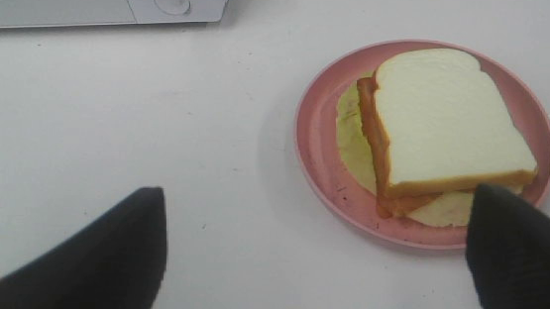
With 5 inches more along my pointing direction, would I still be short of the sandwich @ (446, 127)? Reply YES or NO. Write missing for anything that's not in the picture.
YES.
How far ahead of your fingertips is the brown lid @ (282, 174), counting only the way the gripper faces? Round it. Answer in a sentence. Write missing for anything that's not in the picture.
missing
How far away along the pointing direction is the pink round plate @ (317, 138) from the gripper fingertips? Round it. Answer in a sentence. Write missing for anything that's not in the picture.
The axial distance from the jaws to the pink round plate @ (317, 138) is 11 inches.
